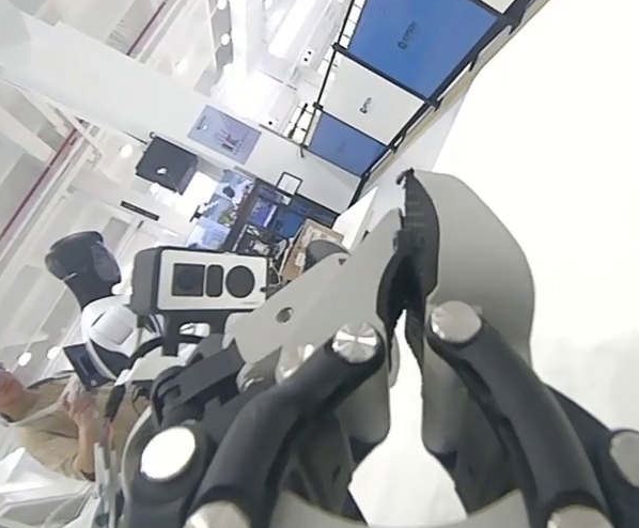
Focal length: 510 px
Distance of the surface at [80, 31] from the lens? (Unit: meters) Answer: 5.460 m
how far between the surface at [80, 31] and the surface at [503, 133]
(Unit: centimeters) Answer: 612.8 cm
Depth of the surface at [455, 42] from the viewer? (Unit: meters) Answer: 3.413 m
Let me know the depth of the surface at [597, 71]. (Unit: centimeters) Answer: 32.1 cm
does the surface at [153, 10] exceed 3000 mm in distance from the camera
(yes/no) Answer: yes
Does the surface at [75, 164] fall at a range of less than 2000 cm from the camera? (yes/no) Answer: yes
